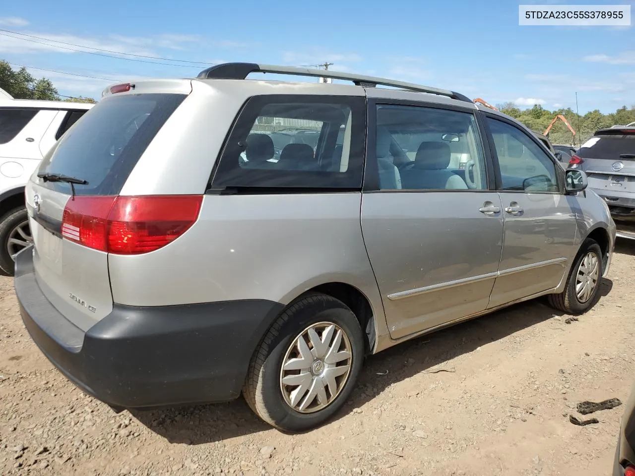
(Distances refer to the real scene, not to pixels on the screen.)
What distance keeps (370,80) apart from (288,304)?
1534 mm

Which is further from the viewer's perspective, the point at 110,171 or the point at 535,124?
the point at 535,124

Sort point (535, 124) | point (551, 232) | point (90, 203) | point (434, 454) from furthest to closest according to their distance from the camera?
point (535, 124)
point (551, 232)
point (434, 454)
point (90, 203)

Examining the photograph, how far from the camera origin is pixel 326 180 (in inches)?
100

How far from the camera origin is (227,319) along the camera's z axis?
2.15m

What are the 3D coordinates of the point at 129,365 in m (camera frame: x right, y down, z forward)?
(-0.77, 0.53, 2.02)

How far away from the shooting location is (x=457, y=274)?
3.19 metres

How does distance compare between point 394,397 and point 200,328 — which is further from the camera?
point 394,397

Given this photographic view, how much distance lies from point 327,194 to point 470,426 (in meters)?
1.56

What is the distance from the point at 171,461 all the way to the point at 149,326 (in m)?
0.83

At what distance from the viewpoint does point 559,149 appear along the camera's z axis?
47.1 feet

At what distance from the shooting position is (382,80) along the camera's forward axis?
316 centimetres

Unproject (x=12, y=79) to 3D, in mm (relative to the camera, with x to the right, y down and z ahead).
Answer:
(-28205, -14687, 45469)

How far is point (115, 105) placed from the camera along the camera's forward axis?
259cm

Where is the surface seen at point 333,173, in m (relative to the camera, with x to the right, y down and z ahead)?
(0.08, -0.34, 2.59)

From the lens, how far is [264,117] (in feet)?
7.84

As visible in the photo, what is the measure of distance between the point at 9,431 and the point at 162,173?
165 cm

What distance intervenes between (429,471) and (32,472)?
1873 mm

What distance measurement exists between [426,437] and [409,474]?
0.32 m

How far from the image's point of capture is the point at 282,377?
244 centimetres

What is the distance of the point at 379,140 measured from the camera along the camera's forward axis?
9.33 feet

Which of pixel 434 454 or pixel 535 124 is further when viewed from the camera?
pixel 535 124

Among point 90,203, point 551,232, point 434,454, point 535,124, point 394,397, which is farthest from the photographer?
point 535,124
